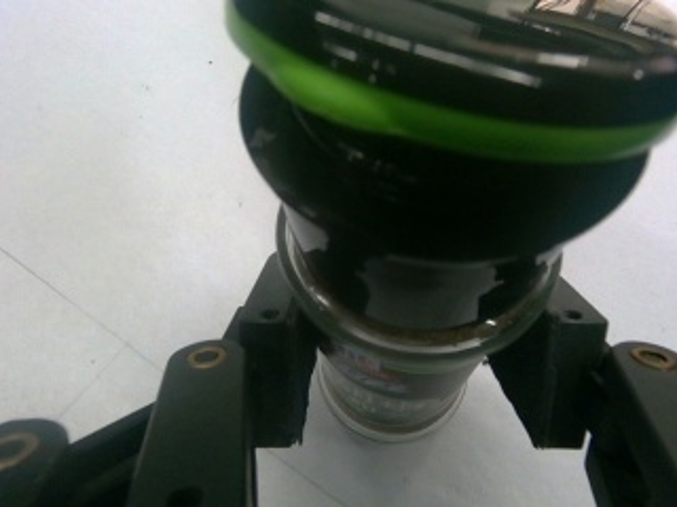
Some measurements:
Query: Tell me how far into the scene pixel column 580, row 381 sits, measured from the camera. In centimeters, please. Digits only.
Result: 7.0
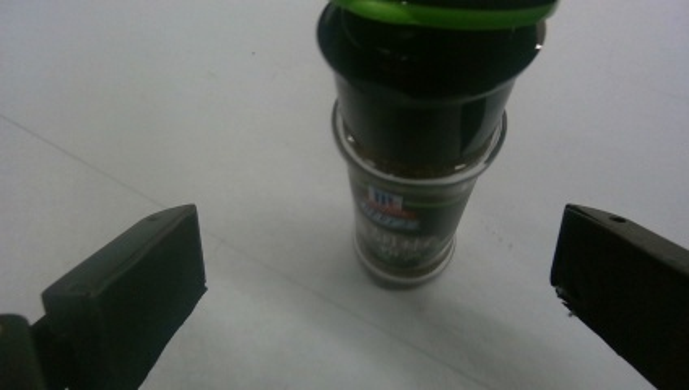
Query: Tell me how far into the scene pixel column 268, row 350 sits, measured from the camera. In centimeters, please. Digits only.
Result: 13.6
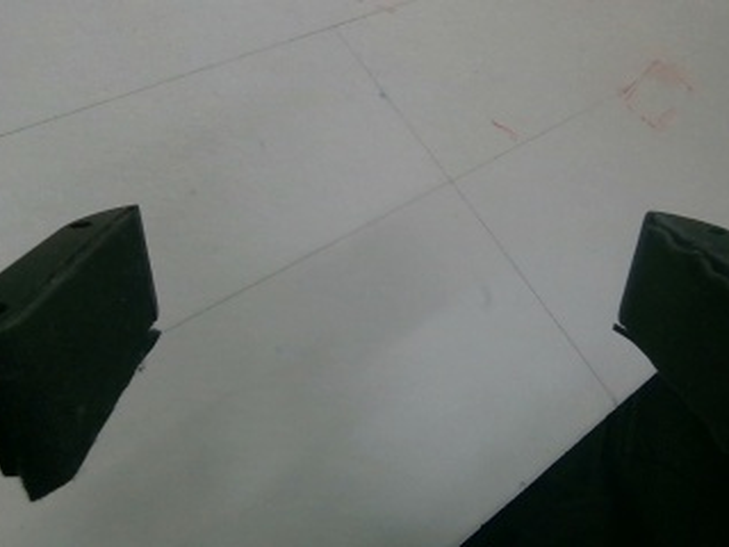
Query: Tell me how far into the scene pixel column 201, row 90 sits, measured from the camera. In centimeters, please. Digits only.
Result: 19.9
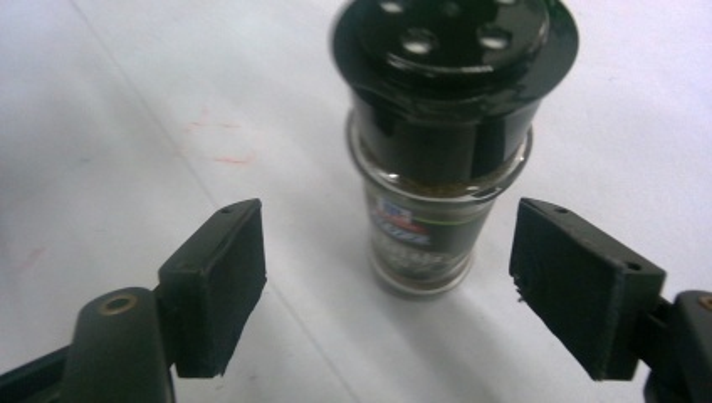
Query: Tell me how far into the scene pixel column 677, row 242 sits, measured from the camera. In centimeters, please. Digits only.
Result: 14.2
